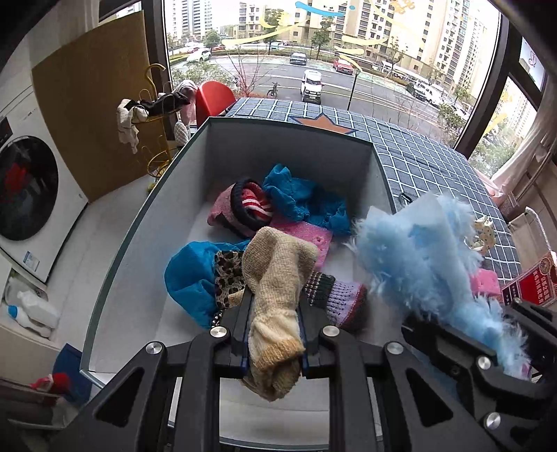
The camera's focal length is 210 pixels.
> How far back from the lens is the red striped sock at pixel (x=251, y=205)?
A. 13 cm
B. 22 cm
B. 22 cm
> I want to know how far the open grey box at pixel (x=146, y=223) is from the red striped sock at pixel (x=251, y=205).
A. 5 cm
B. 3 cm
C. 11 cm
C. 11 cm
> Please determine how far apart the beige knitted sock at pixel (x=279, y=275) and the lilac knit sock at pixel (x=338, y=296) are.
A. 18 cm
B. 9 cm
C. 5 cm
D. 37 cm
B. 9 cm
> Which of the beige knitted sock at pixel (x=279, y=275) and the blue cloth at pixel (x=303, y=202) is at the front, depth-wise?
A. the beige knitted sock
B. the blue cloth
A. the beige knitted sock
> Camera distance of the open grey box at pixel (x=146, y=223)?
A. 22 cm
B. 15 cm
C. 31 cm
B. 15 cm
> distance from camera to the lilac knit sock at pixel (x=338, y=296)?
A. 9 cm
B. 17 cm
B. 17 cm
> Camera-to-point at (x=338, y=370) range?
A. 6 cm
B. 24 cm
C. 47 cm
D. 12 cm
A. 6 cm
